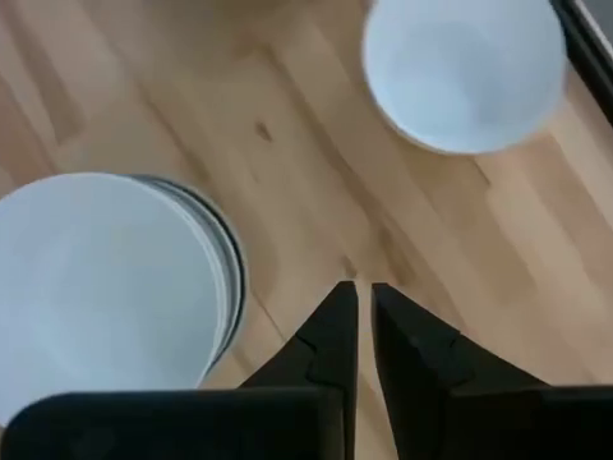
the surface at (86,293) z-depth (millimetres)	262
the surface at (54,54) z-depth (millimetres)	386
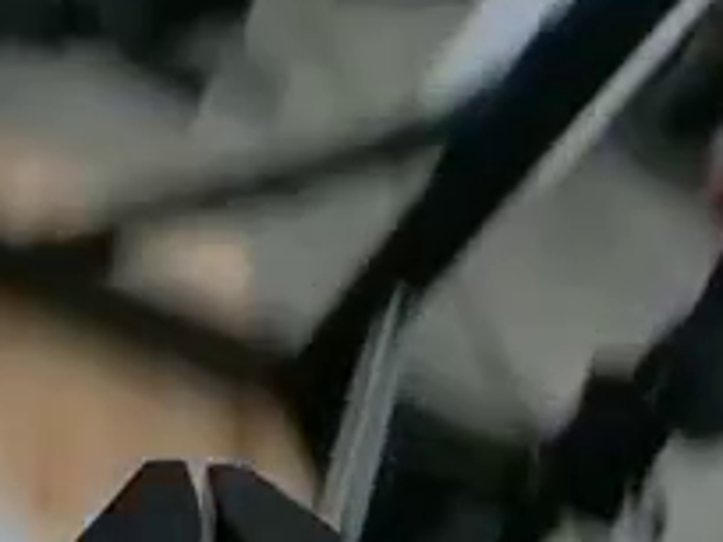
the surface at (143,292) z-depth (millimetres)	644
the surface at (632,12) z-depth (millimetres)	587
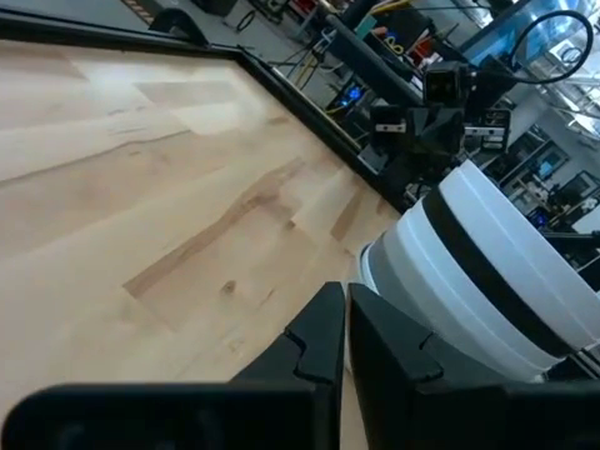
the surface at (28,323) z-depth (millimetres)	194
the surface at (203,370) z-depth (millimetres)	236
